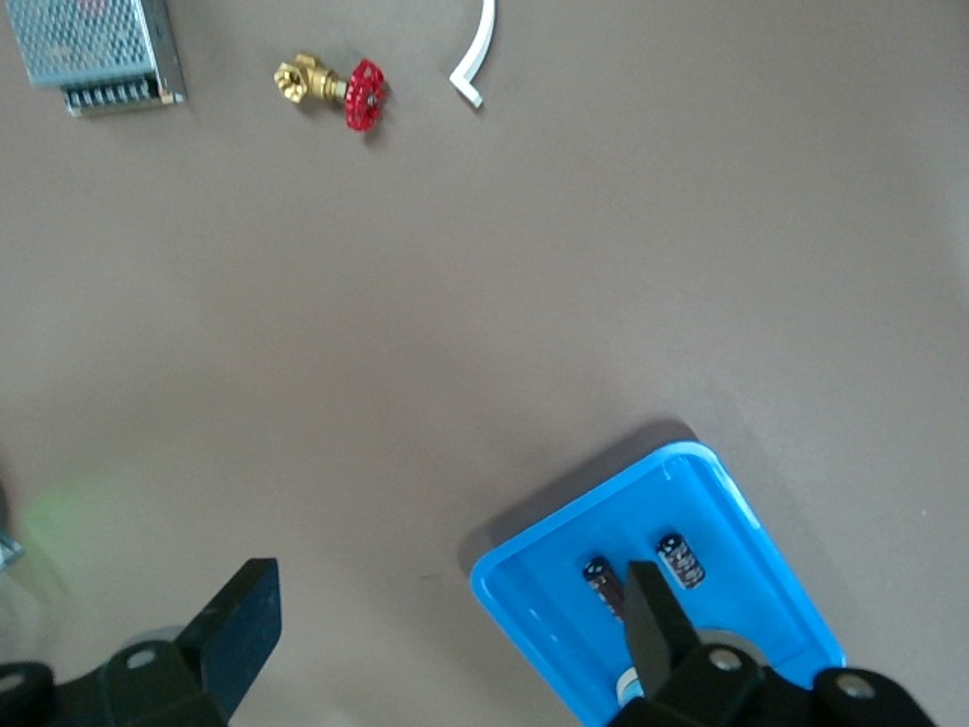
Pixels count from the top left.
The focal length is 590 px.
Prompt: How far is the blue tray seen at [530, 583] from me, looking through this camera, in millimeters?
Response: roughly 597 millimeters

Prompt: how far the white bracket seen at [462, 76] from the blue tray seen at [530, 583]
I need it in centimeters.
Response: roughly 47.1 centimeters

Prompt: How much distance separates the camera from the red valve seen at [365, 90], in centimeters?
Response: roughly 43.6 centimeters

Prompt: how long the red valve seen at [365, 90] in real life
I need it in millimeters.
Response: roughly 50 millimeters

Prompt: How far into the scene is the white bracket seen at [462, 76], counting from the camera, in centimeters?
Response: roughly 44.7 centimeters

